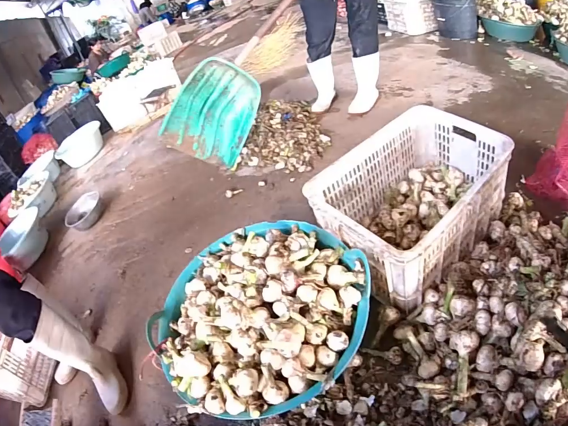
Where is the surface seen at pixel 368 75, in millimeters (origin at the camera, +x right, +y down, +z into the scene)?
(409, -695, 1613)

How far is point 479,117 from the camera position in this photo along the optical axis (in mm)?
1417

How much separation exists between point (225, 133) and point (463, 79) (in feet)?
4.493

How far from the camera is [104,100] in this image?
2.788 meters

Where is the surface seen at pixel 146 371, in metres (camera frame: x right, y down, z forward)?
(-0.436, 0.479, 0.944)

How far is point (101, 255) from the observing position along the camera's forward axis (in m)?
1.451

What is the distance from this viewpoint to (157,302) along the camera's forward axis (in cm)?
115.2

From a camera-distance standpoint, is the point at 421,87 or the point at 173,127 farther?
the point at 421,87

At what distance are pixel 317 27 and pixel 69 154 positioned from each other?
2.079 meters

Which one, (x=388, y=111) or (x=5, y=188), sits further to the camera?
(x=5, y=188)

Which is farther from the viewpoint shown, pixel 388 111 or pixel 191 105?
pixel 388 111

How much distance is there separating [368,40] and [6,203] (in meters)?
2.596

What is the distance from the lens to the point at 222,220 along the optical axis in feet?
4.553

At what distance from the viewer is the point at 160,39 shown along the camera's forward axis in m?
4.388

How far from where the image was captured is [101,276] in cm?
135.0

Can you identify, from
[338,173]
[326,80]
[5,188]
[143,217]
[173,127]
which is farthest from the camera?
[5,188]

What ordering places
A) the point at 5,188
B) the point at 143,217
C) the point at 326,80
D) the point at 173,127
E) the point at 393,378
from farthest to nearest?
the point at 5,188 > the point at 326,80 > the point at 143,217 > the point at 173,127 > the point at 393,378

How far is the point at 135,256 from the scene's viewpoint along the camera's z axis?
54.65 inches

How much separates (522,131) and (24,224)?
8.426 feet

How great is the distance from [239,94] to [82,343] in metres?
1.054

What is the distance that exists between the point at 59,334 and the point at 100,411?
0.331m

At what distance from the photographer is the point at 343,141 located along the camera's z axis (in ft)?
4.995

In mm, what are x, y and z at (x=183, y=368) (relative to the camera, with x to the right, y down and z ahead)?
(-230, 345, 706)
